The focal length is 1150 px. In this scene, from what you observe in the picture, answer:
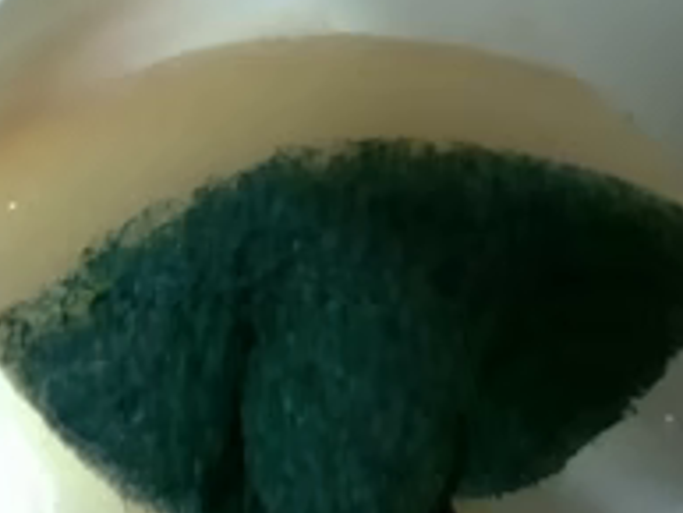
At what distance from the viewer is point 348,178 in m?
0.075

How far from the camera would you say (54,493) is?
0.353ft

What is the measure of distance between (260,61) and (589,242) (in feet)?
0.108

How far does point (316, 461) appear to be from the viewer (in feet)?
0.256

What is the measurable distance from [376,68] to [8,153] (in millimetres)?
32

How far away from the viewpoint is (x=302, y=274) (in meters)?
0.076

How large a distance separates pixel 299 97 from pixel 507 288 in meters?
0.026

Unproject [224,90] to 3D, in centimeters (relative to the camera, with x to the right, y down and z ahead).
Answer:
(-1.0, -1.4, 9.6)

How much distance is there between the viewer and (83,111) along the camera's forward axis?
0.097 meters

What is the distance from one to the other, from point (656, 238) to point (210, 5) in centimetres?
4.1

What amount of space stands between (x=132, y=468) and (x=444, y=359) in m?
0.022

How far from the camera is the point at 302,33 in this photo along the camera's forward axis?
0.322 feet

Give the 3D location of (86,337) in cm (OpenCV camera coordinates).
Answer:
(-1.7, 0.5, 7.6)

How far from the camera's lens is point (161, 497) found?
0.081 metres

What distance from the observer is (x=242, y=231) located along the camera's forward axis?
75 millimetres

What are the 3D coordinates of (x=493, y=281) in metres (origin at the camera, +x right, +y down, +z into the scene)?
(0.010, 0.002, 0.079)

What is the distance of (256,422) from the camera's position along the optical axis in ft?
0.258
